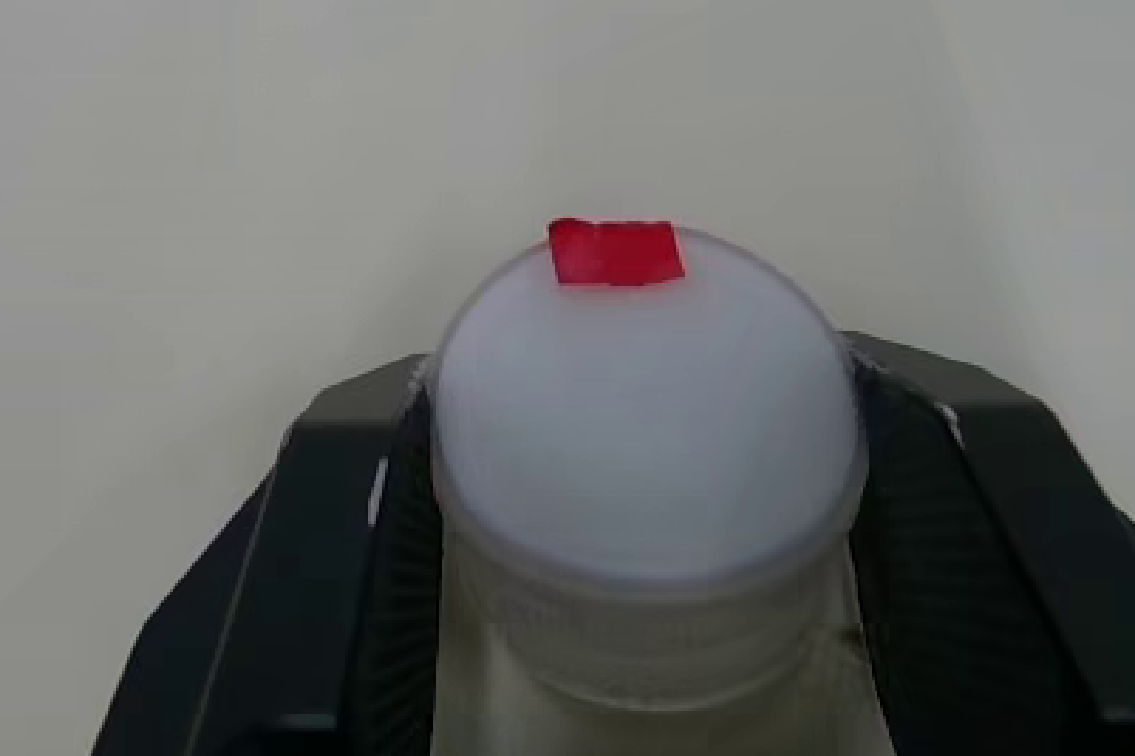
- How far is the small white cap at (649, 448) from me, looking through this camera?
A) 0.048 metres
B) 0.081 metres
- B
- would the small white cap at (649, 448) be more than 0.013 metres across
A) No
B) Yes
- B
